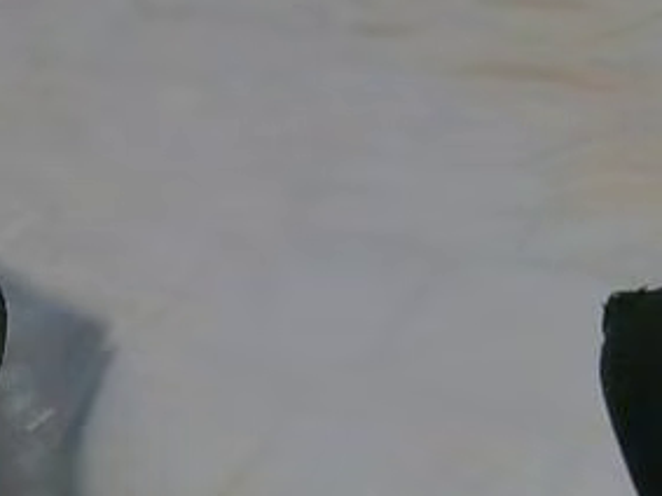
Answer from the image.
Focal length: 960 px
(1) Is the distance from the camera to pixel 415,462 greater than the distance to pixel 319,317? Answer yes or no.
Solution: no
(2) Less than 300 mm between the lens and pixel 492,127? Answer yes or no.
Solution: no
(3) Looking at this photo, what's the depth of pixel 574,195?
Solution: ~514 mm
